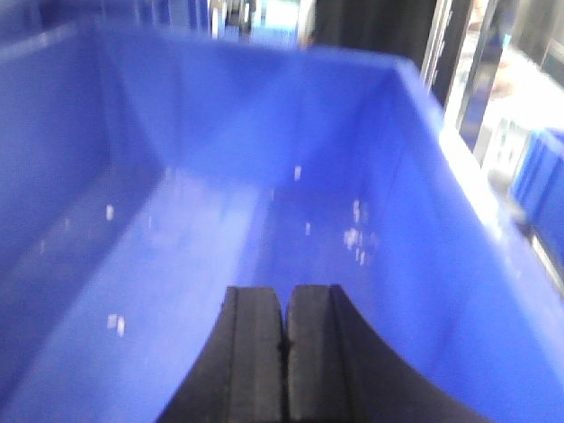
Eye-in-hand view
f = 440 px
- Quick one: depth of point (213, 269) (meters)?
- I'd say 0.409 m.
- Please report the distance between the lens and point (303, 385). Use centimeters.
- About 7.9 cm.
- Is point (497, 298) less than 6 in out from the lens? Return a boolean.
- False
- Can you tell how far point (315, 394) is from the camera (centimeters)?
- I'd estimate 7.7 cm.
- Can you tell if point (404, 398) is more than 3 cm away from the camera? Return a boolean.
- True
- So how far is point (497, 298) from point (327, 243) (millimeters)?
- 277 mm
